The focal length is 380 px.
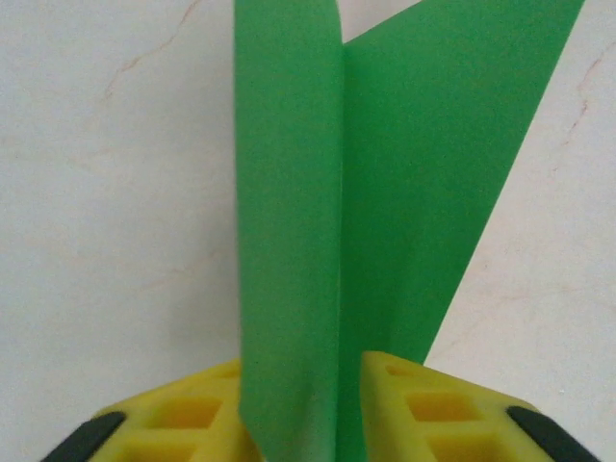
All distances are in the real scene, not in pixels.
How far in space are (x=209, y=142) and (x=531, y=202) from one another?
133mm

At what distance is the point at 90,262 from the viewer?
0.13m

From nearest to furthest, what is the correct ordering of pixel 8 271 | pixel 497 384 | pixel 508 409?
pixel 508 409, pixel 8 271, pixel 497 384

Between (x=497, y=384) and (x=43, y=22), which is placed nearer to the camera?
(x=43, y=22)

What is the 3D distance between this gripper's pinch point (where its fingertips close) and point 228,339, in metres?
0.05

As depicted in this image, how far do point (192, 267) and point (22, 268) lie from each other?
5.5cm

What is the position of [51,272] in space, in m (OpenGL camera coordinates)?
(-0.087, -0.014, -0.126)

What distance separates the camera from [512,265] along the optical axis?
156mm

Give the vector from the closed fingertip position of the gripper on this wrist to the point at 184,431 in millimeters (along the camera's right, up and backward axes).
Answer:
(-21, 4, 35)

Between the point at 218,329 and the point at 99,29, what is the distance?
0.370 ft

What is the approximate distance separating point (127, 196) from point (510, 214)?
0.15 m

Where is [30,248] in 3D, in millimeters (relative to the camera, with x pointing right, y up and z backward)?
(-93, -6, -125)

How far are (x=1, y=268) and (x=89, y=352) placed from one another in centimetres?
4.0

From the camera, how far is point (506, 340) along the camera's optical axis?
155 millimetres

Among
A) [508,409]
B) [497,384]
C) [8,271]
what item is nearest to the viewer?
[508,409]

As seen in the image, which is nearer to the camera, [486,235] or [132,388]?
[132,388]

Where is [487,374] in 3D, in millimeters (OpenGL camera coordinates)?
(73, -59, -153)

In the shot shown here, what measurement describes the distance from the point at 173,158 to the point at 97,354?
72 mm

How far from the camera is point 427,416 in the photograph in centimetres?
7.1

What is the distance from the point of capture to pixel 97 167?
0.423 feet

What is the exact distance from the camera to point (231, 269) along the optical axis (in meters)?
0.14

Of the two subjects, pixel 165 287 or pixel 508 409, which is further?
pixel 165 287

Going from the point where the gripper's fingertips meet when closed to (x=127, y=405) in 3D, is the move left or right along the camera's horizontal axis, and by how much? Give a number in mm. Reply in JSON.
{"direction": "left", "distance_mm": 33}

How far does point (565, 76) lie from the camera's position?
0.16 meters

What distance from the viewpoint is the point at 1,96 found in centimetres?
12.4

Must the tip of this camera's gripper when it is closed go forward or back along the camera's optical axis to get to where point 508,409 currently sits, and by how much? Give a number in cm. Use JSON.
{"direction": "back", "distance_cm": 3.1}

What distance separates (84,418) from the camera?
0.418 feet
